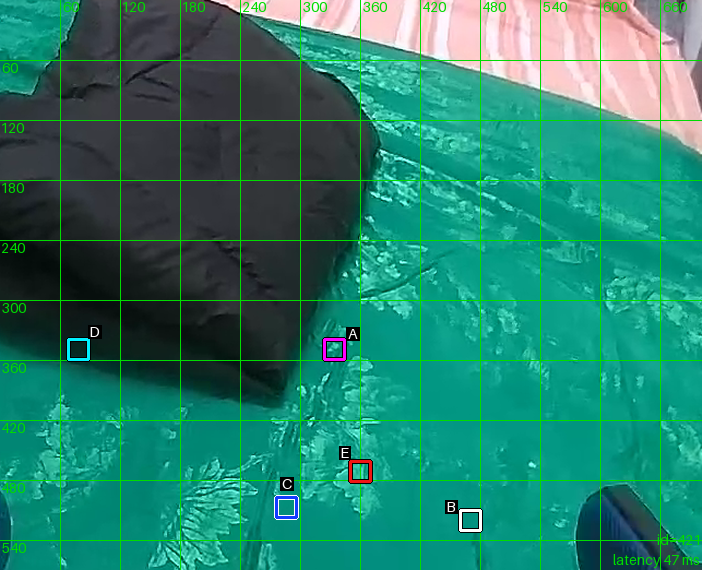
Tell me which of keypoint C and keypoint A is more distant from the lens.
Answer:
It would be keypoint A.
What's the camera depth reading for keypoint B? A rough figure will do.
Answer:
I'd estimate 35 cm.
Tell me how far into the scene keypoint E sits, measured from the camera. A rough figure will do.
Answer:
Approximately 37 cm.
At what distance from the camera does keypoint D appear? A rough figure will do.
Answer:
Depth: 39 cm.
